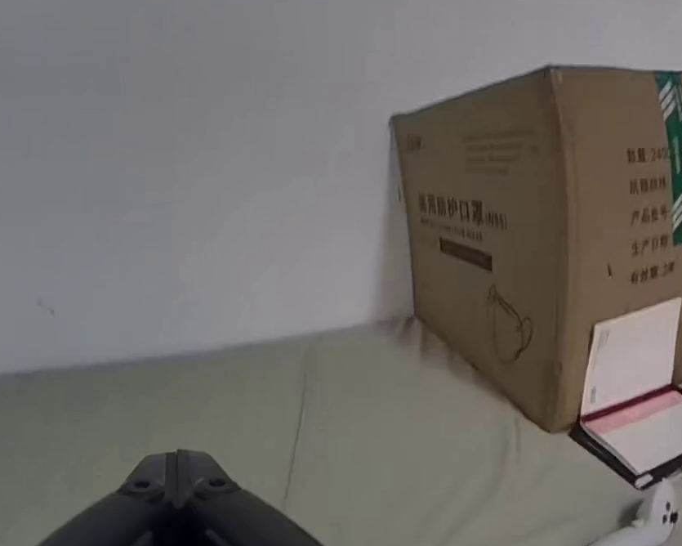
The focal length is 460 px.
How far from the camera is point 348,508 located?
0.529 m

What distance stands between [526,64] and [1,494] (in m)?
1.502

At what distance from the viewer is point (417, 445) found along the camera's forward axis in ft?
2.142

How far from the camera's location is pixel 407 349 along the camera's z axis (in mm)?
1001

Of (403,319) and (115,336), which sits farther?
(403,319)

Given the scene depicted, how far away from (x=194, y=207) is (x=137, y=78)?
13.31 inches

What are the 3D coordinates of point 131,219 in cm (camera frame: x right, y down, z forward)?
(-48.3, -12.8, 99.9)

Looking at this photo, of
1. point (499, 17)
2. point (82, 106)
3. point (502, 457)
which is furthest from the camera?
point (499, 17)

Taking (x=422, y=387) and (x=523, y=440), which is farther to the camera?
(x=422, y=387)

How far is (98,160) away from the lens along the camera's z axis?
951 millimetres

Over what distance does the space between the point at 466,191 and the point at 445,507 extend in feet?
1.758

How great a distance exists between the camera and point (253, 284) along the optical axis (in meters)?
1.104

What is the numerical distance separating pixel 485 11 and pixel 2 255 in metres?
1.423

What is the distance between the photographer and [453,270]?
950 mm

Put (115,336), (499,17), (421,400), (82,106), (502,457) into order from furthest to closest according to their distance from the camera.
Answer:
(499,17)
(115,336)
(82,106)
(421,400)
(502,457)

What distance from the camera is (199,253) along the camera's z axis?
1.056 meters

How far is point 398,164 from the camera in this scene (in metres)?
1.145

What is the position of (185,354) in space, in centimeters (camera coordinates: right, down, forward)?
(-36.8, 20.0, 106.5)

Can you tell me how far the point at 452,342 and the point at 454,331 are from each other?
0.076 ft

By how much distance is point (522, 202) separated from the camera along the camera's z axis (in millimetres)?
678

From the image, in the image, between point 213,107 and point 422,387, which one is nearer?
point 422,387

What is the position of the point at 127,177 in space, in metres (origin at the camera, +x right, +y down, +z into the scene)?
(-0.485, -0.226, 0.978)

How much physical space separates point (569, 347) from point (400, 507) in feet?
1.031
